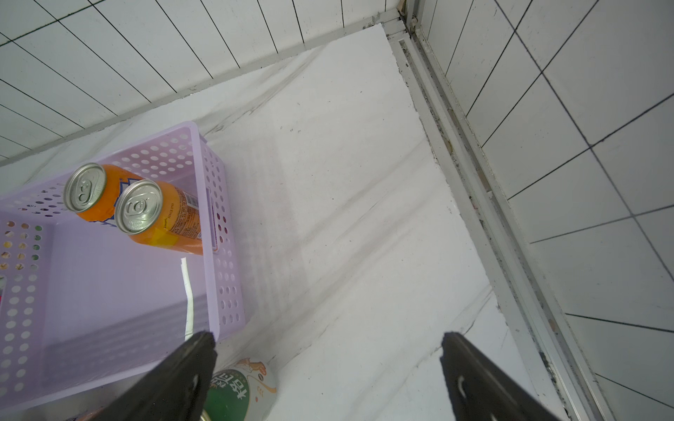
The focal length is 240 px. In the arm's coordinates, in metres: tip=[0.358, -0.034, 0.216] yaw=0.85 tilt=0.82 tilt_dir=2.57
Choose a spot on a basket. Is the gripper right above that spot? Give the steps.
Basket: pixel (108, 310)
Where the gripper would land: (356, 316)
Gap right in the image ~ -0.349 m
Gap up in the image ~ 0.001 m
Image right, in the arm's axes = (cos(yaw), sin(yaw)) = (cos(0.85), sin(0.85)) = (0.660, 0.751)
Image up, in the arm's axes = (-sin(yaw), cos(yaw)) = (-0.751, 0.660)
Move = gap right * image right + gap up * image up = -0.349 * (0.660, 0.751) + 0.001 * (-0.751, 0.660) = (-0.231, -0.261) m
New position = tip + move = (0.358, -0.034) + (-0.231, -0.261) = (0.127, -0.295) m
Distance to move = sqrt((-0.231)**2 + (-0.261)**2) = 0.349 m
Lined up (within 0.02 m)? 0.349 >= 0.02, so no
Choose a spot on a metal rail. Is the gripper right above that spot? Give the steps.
Metal rail: pixel (475, 182)
Where the gripper would land: (356, 316)
Gap right in the image ~ 0.166 m
Gap up in the image ~ 0.161 m
Image right, in the arm's axes = (cos(yaw), sin(yaw)) = (cos(0.85), sin(0.85)) = (0.660, 0.751)
Image up, in the arm's axes = (-sin(yaw), cos(yaw)) = (-0.751, 0.660)
Move = gap right * image right + gap up * image up = 0.166 * (0.660, 0.751) + 0.161 * (-0.751, 0.660) = (-0.011, 0.231) m
New position = tip + move = (0.358, -0.034) + (-0.011, 0.231) = (0.347, 0.197) m
Distance to move = sqrt((-0.011)**2 + 0.231**2) = 0.231 m
Lined up (within 0.02 m)? 0.231 >= 0.02, so no
